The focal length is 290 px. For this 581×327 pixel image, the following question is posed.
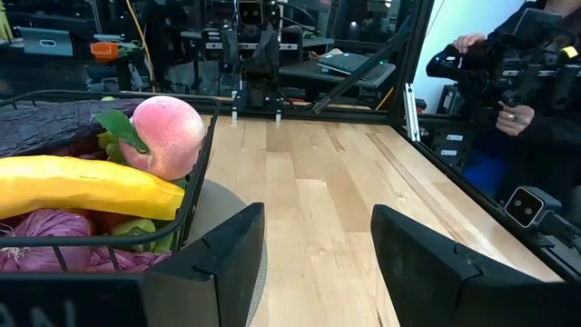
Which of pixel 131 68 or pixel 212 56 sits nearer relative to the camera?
pixel 212 56

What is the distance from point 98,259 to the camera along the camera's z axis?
0.674 feet

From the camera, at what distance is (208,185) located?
1.510ft

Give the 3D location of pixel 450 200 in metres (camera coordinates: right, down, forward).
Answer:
(0.260, 0.058, 0.481)

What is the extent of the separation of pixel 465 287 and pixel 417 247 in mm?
17

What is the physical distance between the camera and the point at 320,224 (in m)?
0.394

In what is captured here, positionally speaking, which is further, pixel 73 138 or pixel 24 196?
pixel 73 138

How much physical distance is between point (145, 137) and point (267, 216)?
0.643 ft

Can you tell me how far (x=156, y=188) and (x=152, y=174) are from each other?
0.023m

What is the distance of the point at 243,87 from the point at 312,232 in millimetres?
480

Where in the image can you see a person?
(516, 120)

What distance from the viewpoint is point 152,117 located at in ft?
0.842

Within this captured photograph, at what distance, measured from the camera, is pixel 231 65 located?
587mm

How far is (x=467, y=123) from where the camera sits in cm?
72.4

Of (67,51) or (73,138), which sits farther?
(67,51)

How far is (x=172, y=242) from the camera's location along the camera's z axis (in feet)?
0.802

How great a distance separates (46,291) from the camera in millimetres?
35

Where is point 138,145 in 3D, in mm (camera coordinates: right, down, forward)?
(-134, -17, 253)
